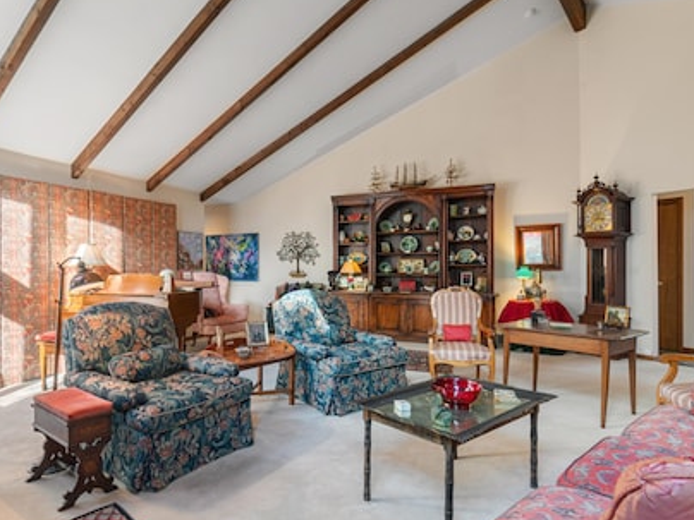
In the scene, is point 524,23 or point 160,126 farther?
point 524,23

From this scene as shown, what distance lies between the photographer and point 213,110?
581 cm

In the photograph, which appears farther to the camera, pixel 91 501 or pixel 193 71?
pixel 193 71

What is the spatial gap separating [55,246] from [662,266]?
7.98 metres

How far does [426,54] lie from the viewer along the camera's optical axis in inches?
262

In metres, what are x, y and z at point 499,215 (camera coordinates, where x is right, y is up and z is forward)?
(2.12, 0.60, 7.12)

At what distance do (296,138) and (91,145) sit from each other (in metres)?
3.07

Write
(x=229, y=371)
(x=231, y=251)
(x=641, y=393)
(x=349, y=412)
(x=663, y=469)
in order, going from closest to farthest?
(x=663, y=469) → (x=229, y=371) → (x=349, y=412) → (x=641, y=393) → (x=231, y=251)

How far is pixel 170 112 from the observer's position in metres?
5.49

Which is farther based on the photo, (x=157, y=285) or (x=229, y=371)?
(x=157, y=285)

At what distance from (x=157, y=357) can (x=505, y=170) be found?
5730mm

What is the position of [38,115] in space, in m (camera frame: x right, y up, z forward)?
(-3.22, 1.50, 4.63)

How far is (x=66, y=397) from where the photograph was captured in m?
2.41

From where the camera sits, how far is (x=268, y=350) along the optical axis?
3930 mm

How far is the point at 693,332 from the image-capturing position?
22.1ft

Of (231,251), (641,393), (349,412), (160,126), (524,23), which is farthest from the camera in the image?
(231,251)

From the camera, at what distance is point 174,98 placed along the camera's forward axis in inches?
208

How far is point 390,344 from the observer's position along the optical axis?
442cm

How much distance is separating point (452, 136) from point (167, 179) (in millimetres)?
4385

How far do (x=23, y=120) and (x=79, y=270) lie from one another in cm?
164

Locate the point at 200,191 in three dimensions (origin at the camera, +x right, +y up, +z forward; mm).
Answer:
(-2558, 1161, 7868)

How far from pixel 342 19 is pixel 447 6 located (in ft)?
4.53

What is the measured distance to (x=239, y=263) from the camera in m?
9.04
